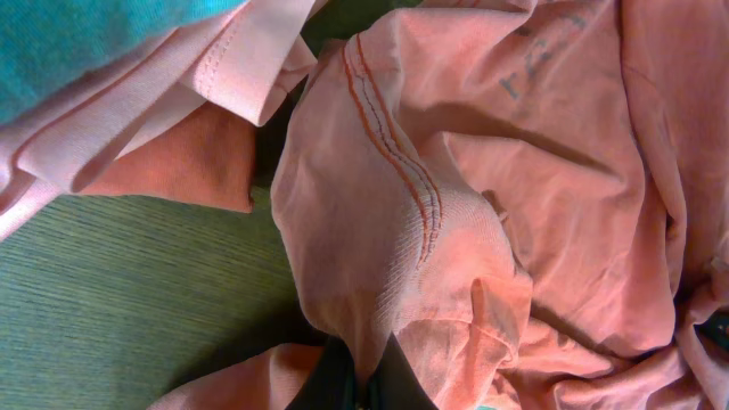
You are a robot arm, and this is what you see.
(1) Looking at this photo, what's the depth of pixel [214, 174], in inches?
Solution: I'd say 5.6 in.
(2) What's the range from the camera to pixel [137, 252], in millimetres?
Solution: About 163 mm.
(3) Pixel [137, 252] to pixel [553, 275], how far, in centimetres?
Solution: 25.8 cm or so.
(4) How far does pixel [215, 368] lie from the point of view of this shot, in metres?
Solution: 0.188 m from the camera.
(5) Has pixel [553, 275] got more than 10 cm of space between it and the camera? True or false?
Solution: true
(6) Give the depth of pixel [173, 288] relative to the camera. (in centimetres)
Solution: About 17.2 cm from the camera.
